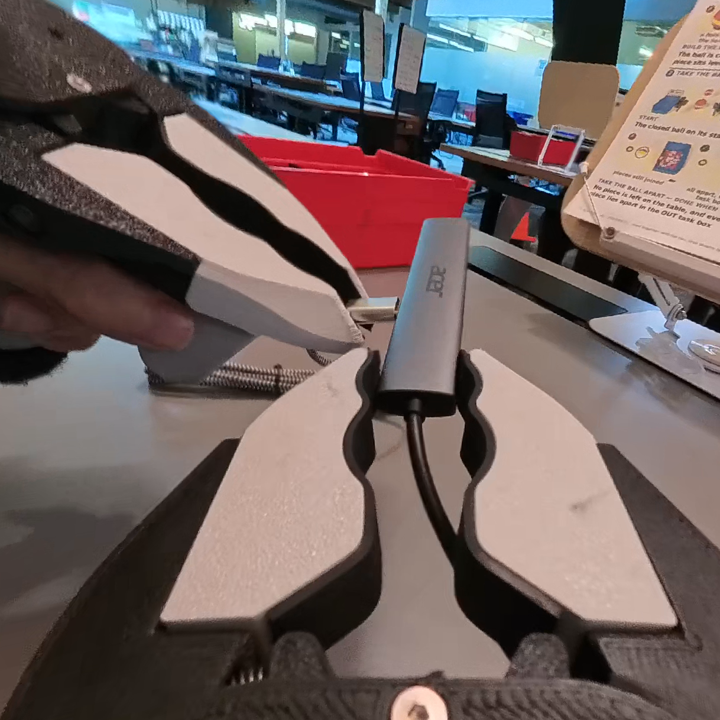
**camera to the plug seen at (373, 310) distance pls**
16.0 centimetres

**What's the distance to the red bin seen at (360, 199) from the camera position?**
49.8 centimetres

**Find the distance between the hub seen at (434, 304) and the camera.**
15.7 centimetres

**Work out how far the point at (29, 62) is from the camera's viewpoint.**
14.1 centimetres

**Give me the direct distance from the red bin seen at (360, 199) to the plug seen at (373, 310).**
36.7 centimetres

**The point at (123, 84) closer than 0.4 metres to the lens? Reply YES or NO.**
YES

